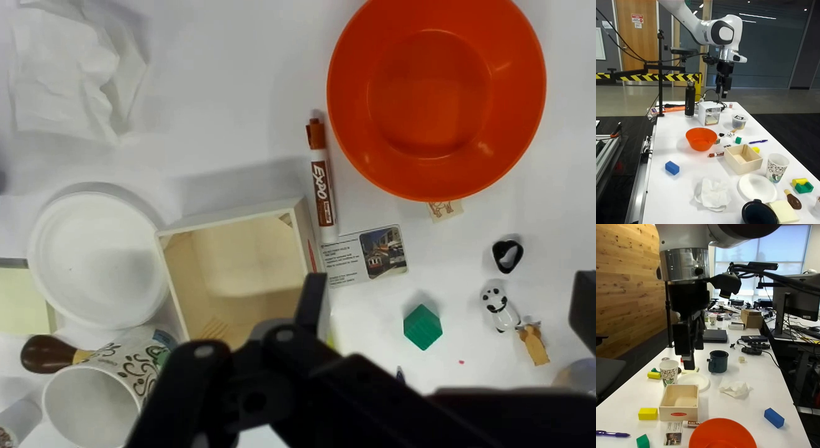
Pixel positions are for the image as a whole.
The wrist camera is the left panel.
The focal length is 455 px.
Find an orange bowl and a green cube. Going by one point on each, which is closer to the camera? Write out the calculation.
Orange bowl: pixel (437, 93), depth ≈ 42.7 cm
Green cube: pixel (422, 327), depth ≈ 47.3 cm
Comparison: 42.7 < 47.3
Closer to the camera: orange bowl
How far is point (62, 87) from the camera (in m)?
0.43
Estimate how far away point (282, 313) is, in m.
0.50
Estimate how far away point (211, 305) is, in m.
0.49
